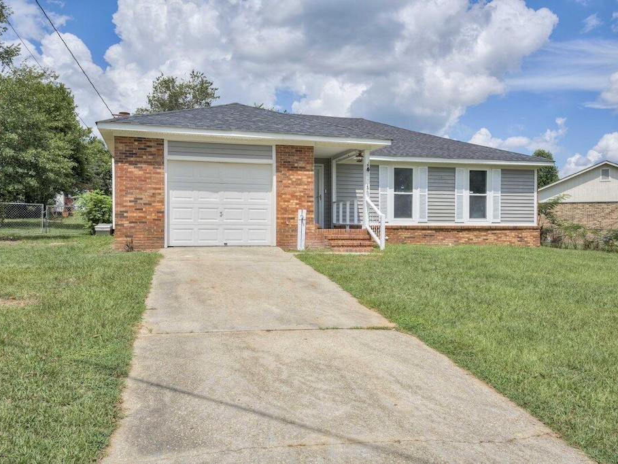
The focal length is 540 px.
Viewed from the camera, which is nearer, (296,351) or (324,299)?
(296,351)

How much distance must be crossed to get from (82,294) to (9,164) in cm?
1301

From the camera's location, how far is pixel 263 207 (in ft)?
43.5

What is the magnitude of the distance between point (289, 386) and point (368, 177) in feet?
42.0

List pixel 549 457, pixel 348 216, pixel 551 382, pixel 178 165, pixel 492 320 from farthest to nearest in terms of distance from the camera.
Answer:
pixel 348 216, pixel 178 165, pixel 492 320, pixel 551 382, pixel 549 457

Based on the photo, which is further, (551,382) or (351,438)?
(551,382)

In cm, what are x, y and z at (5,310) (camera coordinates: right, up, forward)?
(-335, -87, 607)

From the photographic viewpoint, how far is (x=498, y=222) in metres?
18.2

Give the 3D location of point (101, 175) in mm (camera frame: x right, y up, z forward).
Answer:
(-18226, 4937, 48112)

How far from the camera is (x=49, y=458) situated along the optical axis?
9.71 ft

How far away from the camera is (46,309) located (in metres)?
6.17

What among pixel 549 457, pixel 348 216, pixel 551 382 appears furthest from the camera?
pixel 348 216

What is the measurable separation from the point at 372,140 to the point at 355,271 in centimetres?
510

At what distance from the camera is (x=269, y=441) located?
10.8 ft

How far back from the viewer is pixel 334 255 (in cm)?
1182

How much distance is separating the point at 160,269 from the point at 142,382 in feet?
17.1

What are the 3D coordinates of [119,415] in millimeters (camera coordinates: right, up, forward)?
(-1242, -1201, 3582)

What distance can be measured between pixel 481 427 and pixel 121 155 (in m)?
10.5

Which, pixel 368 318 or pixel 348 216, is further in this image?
pixel 348 216

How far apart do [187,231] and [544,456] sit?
34.9 ft

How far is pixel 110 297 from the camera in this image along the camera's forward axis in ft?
22.4

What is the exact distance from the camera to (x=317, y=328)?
19.5 feet

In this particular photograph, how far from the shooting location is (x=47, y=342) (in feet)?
16.1
